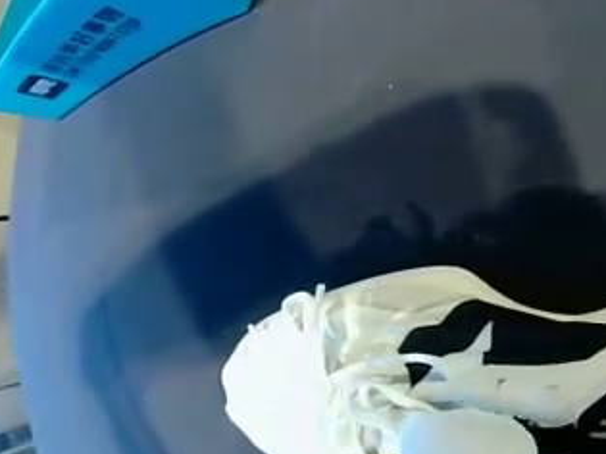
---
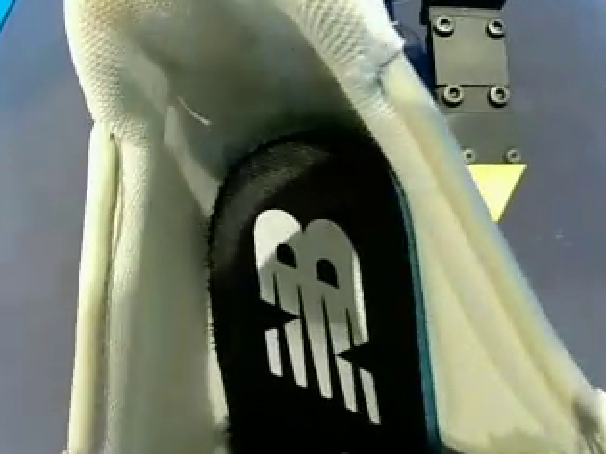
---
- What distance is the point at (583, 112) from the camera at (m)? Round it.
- 0.15 m
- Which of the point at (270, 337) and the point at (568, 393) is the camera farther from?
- the point at (270, 337)
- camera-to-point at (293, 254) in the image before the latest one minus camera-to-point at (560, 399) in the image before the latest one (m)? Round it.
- 0.16 m
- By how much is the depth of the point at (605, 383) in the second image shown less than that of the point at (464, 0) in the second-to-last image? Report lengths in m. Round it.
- 0.09 m
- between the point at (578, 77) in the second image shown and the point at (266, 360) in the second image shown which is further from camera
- the point at (578, 77) in the second image shown
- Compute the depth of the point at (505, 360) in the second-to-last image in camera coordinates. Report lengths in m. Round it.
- 0.11 m
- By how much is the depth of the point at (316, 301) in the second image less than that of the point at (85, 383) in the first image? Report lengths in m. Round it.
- 0.30 m
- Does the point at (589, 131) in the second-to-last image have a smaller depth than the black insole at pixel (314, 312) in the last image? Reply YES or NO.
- NO
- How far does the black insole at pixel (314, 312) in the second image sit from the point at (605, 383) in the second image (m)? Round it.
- 0.12 m
